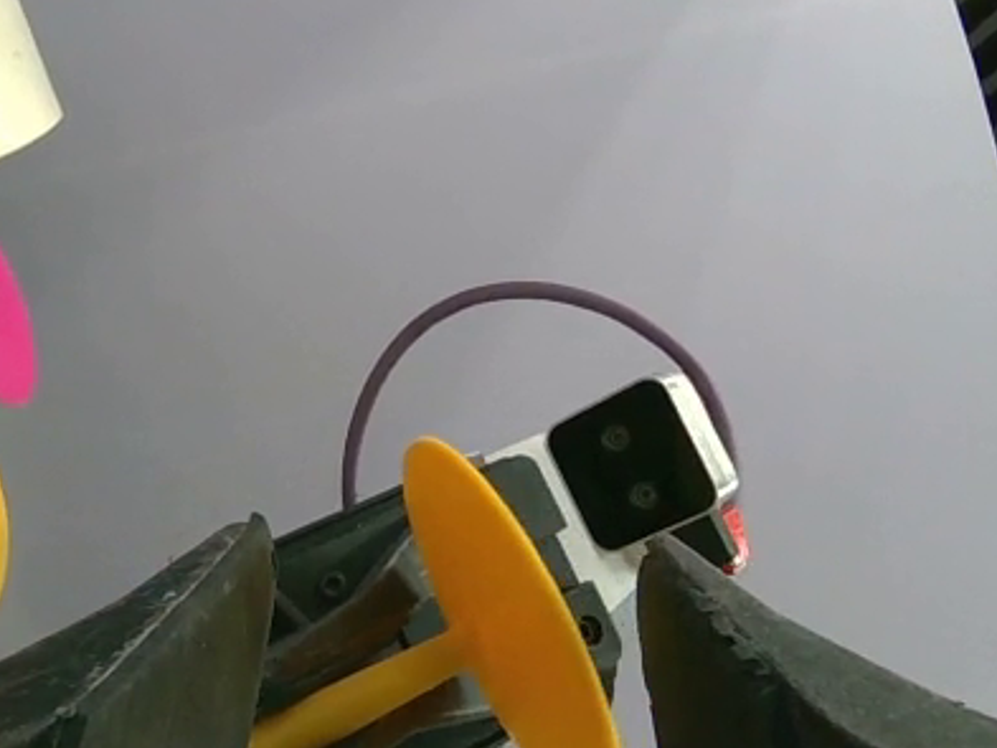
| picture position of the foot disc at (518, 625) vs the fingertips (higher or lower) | lower |
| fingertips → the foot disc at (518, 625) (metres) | 0.03 |
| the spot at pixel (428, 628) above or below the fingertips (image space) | below |
